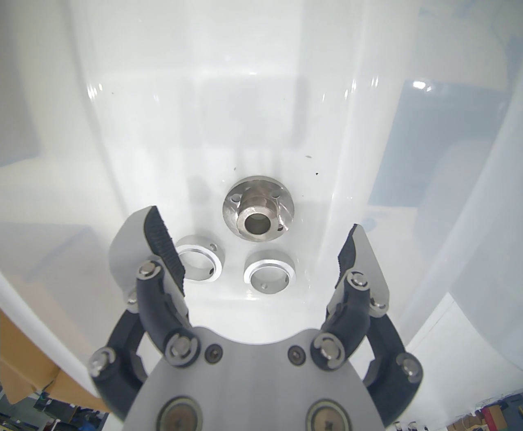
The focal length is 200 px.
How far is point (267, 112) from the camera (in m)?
0.126
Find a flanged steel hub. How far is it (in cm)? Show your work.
Position in the image: (258, 214)
Opposite edges: (227, 193), (290, 224)
Apparent size = sqrt((290 - 227)**2 + (224 - 193)**2) = 70 px
Real size ~ 5.2 cm
Distance from the camera = focal length * real size / apparent size = 200 * 5.2 / 70 = 14.9 cm
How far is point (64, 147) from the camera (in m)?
0.142
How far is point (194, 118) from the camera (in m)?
0.130
